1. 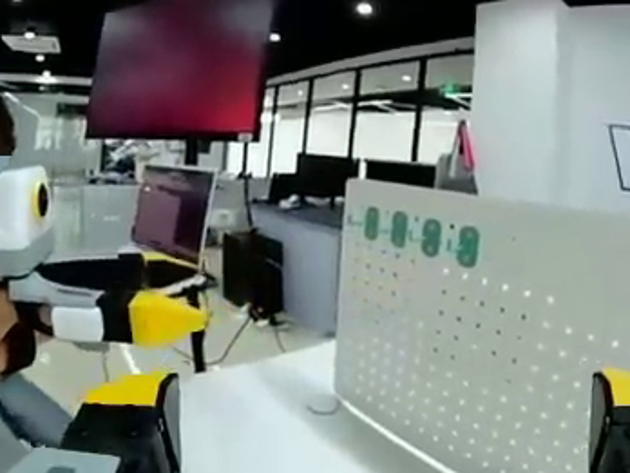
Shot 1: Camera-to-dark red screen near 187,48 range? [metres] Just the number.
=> 0.70
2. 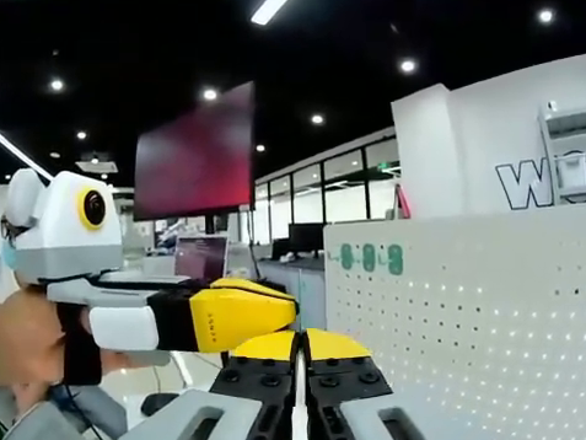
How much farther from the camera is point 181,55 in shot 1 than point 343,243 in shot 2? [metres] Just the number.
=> 0.26
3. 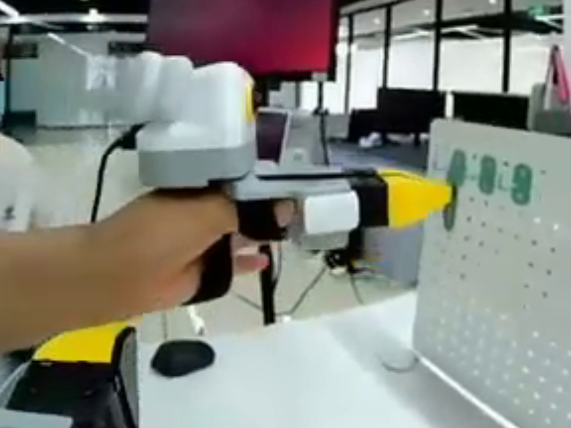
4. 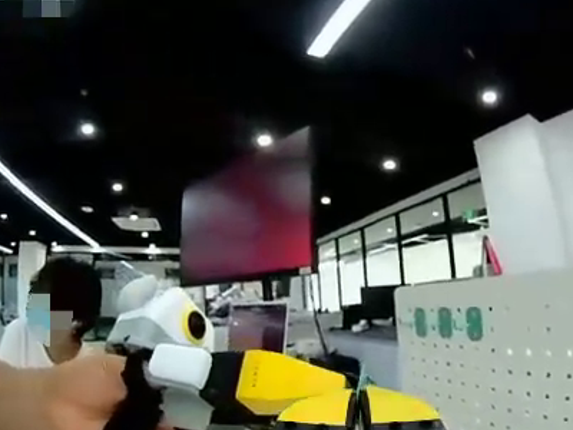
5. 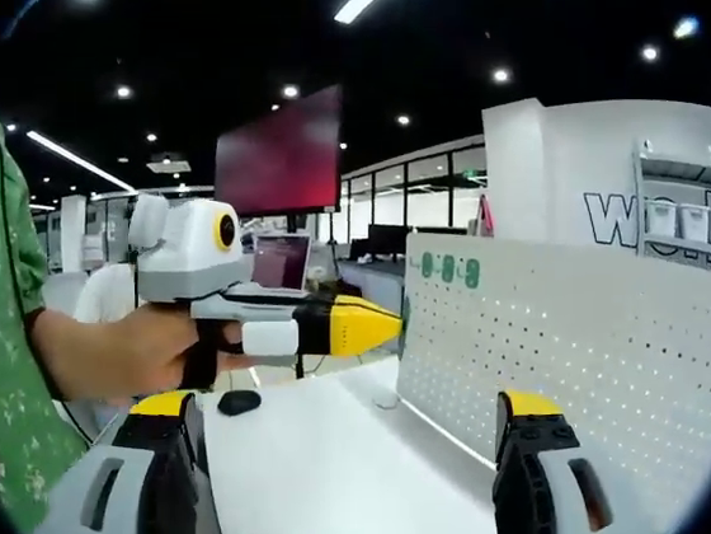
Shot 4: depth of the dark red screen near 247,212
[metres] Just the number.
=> 0.81
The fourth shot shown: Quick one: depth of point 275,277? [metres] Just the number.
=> 0.71
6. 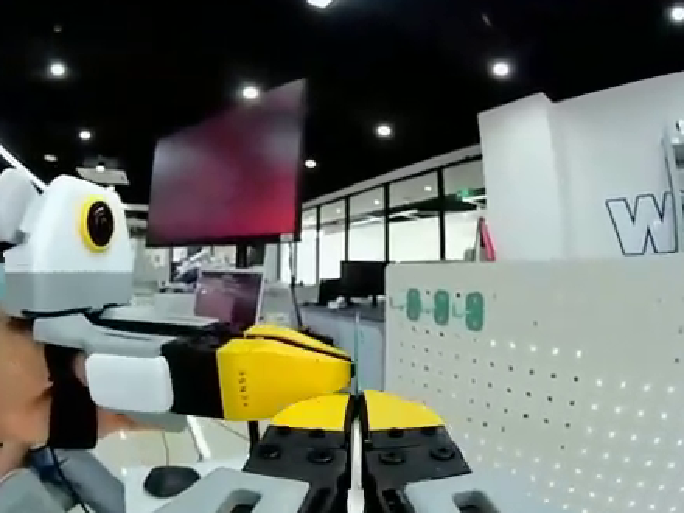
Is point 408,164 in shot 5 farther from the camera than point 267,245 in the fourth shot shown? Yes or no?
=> yes
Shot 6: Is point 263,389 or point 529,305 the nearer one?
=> point 263,389
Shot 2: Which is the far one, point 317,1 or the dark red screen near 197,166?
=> point 317,1
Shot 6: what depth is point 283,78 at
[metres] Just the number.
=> 2.82
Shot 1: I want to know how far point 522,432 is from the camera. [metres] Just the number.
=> 0.34
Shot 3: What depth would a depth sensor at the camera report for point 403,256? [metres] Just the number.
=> 2.46
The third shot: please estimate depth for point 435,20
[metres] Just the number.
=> 4.26
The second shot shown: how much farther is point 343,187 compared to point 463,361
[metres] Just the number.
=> 4.28
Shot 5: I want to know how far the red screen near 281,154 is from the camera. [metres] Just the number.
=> 0.72
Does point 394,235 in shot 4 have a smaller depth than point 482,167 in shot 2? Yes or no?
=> no
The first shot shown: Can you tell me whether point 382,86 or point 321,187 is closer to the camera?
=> point 321,187
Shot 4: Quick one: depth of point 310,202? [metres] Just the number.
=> 0.67
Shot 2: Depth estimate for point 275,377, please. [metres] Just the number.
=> 0.07
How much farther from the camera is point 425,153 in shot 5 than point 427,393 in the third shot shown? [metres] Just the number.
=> 3.65
